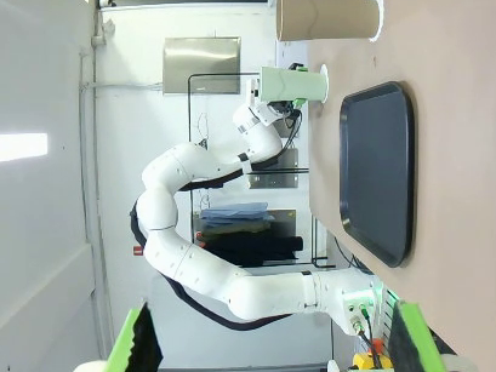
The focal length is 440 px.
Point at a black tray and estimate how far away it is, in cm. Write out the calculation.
Position in the image: (376, 116)
Edges: (377, 86), (377, 256)
Size in the image = 256 − 86 = 170 px
True size ≈ 26.3 cm
Distance = focal length × true size / size in the image = 440 × 26.3 / 170 = 68.1 cm
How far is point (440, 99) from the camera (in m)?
0.472
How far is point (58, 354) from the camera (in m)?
3.067
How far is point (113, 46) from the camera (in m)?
4.241
